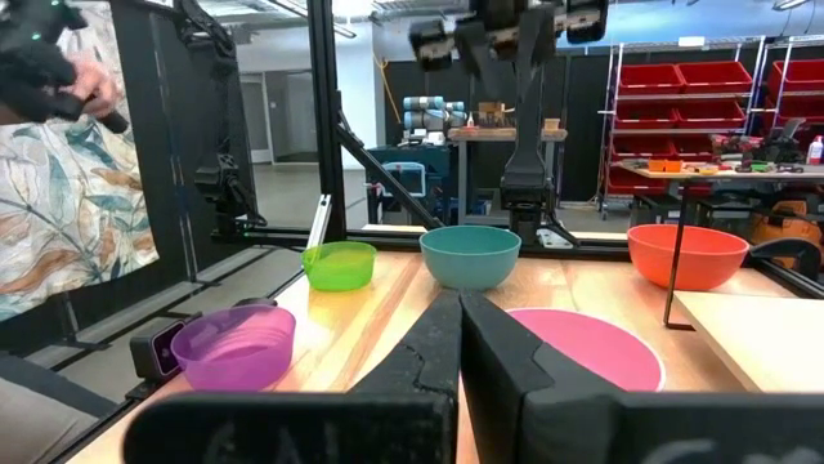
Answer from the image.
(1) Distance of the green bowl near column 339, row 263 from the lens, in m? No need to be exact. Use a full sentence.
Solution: The camera sees the green bowl near column 339, row 263 at a depth of 0.65m.
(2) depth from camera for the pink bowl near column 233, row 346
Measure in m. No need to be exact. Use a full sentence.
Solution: The camera is separated from the pink bowl near column 233, row 346 by 0.45m.
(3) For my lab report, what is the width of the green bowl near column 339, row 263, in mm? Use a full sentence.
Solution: Width-wise, the green bowl near column 339, row 263 comes in at 106mm.
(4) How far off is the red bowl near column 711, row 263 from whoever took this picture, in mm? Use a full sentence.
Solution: Relative to the camera, the red bowl near column 711, row 263 sits at a depth of 531mm.
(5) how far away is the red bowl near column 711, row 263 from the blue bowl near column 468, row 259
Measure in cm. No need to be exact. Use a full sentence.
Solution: The blue bowl near column 468, row 259 and the red bowl near column 711, row 263 are 31cm apart.
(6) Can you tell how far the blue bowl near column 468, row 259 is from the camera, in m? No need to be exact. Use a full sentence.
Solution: The blue bowl near column 468, row 259 is at a depth of 0.56m.
